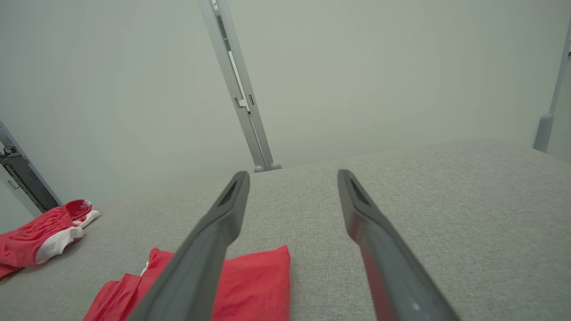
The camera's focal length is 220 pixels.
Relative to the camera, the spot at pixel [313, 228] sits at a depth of 0.288 m.
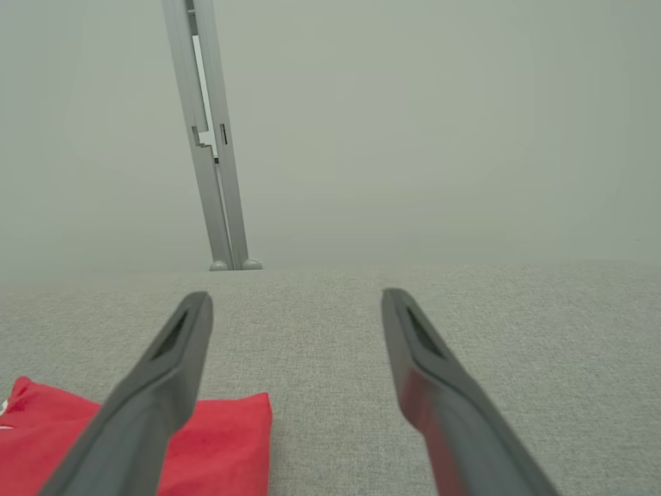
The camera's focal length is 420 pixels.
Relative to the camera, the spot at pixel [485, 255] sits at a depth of 0.827 m.
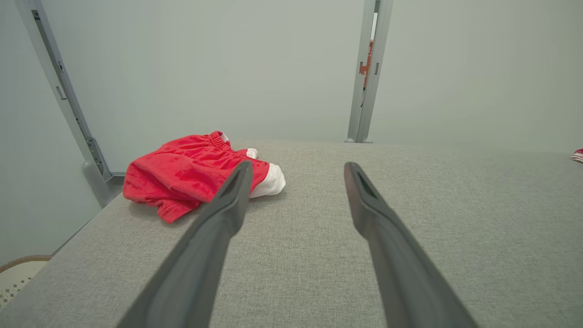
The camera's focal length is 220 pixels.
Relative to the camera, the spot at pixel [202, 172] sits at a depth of 0.269 m.
